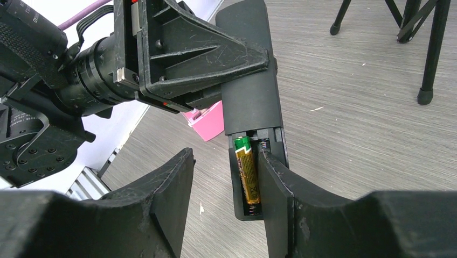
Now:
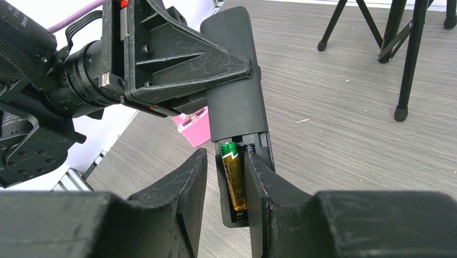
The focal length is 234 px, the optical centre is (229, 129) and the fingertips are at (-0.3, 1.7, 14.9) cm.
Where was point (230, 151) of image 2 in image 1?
[243, 146]
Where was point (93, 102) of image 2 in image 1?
[104, 99]
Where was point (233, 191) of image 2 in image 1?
[245, 185]
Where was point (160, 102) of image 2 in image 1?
[174, 97]
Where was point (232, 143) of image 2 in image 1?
[245, 138]
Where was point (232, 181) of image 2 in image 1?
[244, 175]
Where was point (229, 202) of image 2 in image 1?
[242, 196]
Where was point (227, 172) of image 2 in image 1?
[240, 166]
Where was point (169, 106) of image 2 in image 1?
[182, 101]
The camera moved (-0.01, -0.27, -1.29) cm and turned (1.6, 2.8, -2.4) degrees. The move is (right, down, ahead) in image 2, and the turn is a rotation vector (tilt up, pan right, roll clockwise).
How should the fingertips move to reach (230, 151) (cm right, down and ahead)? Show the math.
Same point in image 1: (243, 146)
Lens distortion: small
With the camera's turn undone = (243, 146) rotated by (-1.6, -2.8, 2.4) degrees = (231, 153)
Shift in y = 153 − 151 = 2 px, too small to triangulate
Depth by eye ≈ 14.9 cm
Right of the camera = (x − centre x) × depth ÷ focal length = (230 − 229) × 14.9 ÷ 234 = 0.1 cm
Down from the camera = (y − centre y) × depth ÷ focal length = (151 − 129) × 14.9 ÷ 234 = 1.4 cm
Offset = (right, down, depth) − fingertips = (0.1, 1.4, 14.9) − (-0.3, 1.7, 14.9) = (0.4, -0.3, 0.0) cm
Between the fingers? yes
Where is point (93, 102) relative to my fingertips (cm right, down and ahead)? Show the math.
Same point in image 1: (104, 99)
Lens distortion: small
With the camera's turn undone = (104, 99) rotated by (-1.6, -2.8, 2.4) degrees = (91, 99)
Shift in y = 99 − 102 = -3 px, too small to triangulate
Depth by eye ≈ 21.8 cm
Right of the camera ≈ -12.8 cm
Down from the camera ≈ -2.6 cm
Offset = (right, down, depth) − fingertips = (-12.8, -2.6, 21.8) − (-0.3, 1.7, 14.9) = (-12.5, -4.3, 6.9) cm
Between the fingers? no
